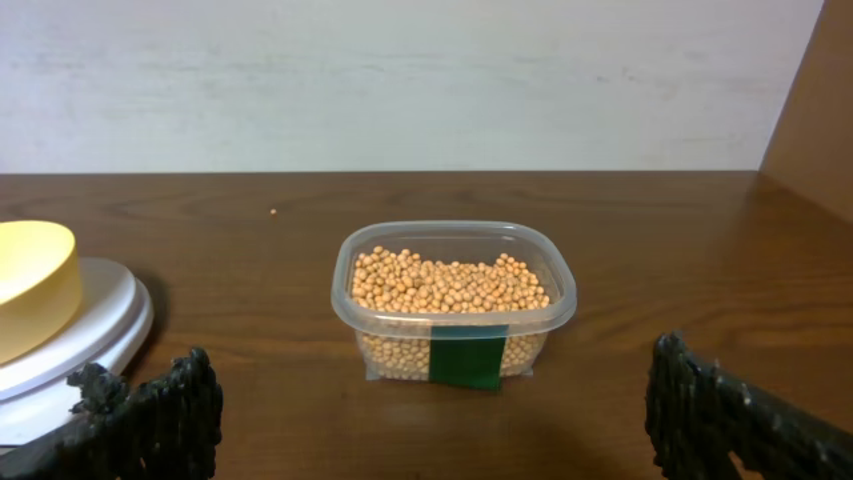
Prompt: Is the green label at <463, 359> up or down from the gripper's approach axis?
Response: For pointing at the green label at <463, 359>, the required vertical shift in the tool frame is down.

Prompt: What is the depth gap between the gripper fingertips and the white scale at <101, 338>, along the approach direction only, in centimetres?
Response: About 15.9 cm, forward only.

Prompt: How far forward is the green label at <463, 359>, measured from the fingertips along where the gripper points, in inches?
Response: 5.8 in more.

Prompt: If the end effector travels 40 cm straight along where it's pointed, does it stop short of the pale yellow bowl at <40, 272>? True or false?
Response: false

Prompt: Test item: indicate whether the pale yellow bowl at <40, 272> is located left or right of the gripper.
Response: Confirmed: left.

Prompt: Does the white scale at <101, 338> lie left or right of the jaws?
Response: Confirmed: left.

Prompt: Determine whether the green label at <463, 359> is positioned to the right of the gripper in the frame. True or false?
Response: true

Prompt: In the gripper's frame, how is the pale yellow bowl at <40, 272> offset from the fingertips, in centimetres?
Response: Move 24.2 cm to the left, 6.1 cm down and 16.3 cm forward.

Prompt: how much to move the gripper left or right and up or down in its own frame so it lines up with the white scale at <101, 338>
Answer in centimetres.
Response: In the gripper's frame, pointing the fingers straight at the white scale at <101, 338> calls for a shift of 21.5 cm to the left and 10.8 cm down.

